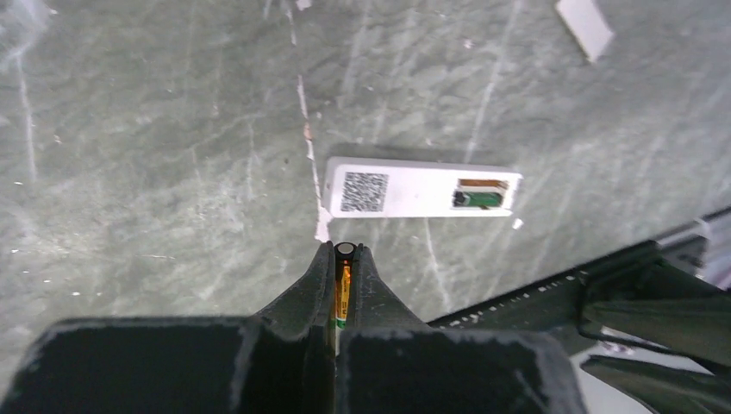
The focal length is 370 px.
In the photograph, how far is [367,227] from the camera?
269 millimetres

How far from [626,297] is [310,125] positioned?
1.378 feet

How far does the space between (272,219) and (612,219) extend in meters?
0.342

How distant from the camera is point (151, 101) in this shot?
0.191m

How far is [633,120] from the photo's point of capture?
333 mm

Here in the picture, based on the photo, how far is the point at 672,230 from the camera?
1.412 feet

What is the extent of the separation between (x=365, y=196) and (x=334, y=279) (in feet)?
0.443

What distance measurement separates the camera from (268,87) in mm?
210

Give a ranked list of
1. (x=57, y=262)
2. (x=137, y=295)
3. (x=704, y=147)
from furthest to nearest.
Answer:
(x=704, y=147) → (x=137, y=295) → (x=57, y=262)

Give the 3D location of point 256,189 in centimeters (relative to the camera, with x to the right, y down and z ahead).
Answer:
(-6.6, -1.2, 22.9)

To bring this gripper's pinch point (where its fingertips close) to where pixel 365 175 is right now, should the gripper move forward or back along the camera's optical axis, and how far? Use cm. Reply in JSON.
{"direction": "forward", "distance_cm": 8.0}

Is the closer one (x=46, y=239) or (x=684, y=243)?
(x=46, y=239)

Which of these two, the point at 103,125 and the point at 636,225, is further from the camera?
the point at 636,225

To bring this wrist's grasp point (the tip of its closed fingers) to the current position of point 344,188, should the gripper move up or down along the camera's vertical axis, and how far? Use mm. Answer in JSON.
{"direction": "up", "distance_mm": 30}

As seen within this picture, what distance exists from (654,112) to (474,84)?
0.209 m

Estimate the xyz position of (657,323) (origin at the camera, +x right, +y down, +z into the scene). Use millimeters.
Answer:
(132, 51, 165)

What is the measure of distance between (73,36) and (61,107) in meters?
0.034

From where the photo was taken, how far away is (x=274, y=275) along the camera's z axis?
256 mm

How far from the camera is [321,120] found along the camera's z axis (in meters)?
0.228

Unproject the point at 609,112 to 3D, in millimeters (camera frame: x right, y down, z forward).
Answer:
(212, -84, 319)

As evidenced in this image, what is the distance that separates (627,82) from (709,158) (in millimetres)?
185

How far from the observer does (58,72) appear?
0.567 ft

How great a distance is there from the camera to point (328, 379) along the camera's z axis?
0.062m

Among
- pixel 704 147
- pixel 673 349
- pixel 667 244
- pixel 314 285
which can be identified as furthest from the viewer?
pixel 667 244

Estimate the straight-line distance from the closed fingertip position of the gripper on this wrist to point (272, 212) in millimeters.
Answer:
104

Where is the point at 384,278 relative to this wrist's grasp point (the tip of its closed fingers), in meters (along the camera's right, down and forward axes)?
(0.021, 0.037, 0.143)

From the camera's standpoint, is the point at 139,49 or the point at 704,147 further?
the point at 704,147
